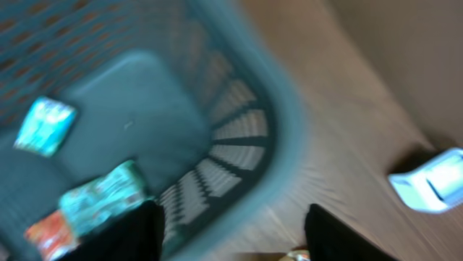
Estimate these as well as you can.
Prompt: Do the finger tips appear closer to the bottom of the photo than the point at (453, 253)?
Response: No.

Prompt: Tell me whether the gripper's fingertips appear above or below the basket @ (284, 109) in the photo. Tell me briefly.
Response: The gripper's fingertips appear below the basket @ (284, 109) in the photo.

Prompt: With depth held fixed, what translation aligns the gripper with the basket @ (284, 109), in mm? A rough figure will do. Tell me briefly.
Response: 40 mm right and 9 mm up, then it's aligned.

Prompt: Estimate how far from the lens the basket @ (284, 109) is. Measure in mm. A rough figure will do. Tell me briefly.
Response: Around 177 mm.

